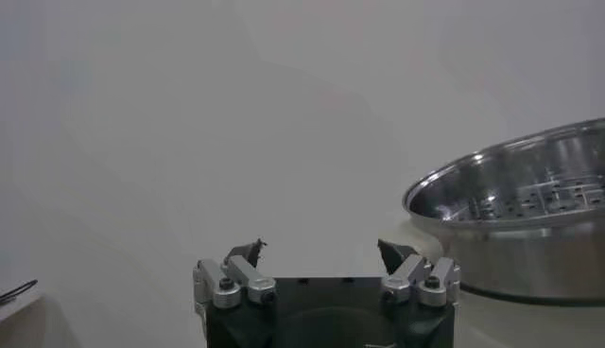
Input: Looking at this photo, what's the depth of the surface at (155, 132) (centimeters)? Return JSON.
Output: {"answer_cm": 59.8}
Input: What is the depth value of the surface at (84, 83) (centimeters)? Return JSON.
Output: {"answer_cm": 58.2}
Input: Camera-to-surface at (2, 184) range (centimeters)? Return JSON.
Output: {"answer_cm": 59.4}
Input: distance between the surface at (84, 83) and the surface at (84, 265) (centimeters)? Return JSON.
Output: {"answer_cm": 35.5}
